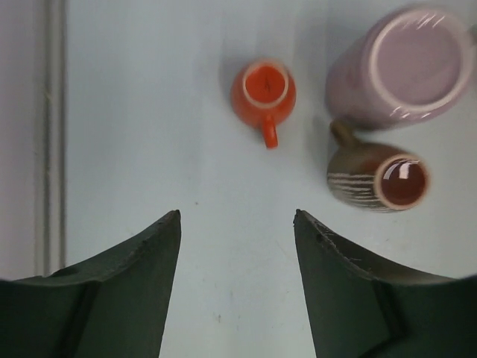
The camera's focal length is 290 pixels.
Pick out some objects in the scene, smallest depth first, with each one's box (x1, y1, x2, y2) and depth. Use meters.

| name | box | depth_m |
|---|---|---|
| purple cup | [326, 5, 476, 130] | 0.206 |
| brown striped mug | [327, 120, 430, 213] | 0.212 |
| red cup | [231, 59, 296, 149] | 0.245 |

